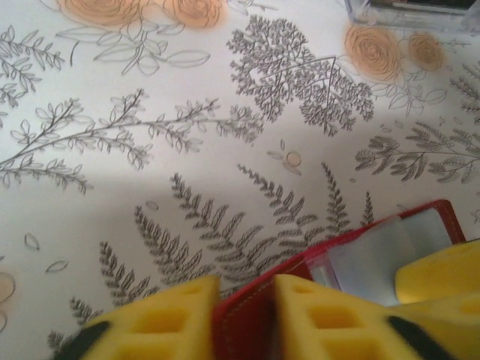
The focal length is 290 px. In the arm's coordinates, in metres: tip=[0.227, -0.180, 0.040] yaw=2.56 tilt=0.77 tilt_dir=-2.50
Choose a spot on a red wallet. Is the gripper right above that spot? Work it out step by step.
Red wallet: at (244, 318)
Going straight down, the gripper lands at: (243, 286)
Offset right in the image ≈ -0.001 m
Offset up in the image ≈ -0.009 m
Image right, in the arm's axes = (cos(yaw), sin(yaw)) = (cos(2.56), sin(2.56)) = (-0.836, 0.549)
Image up, in the arm's axes = (-sin(yaw), cos(yaw)) = (-0.549, -0.836)
Move = offset right × image right + offset up × image up = -0.001 × (-0.836, 0.549) + (-0.009) × (-0.549, -0.836) = (0.006, 0.007) m
New position = tip + move = (0.227, -0.180) + (0.006, 0.007) = (0.233, -0.173) m
Distance to move = √(0.006² + 0.007²) = 0.009 m
Lined up (within 0.02 m)? 0.009 < 0.02, so yes
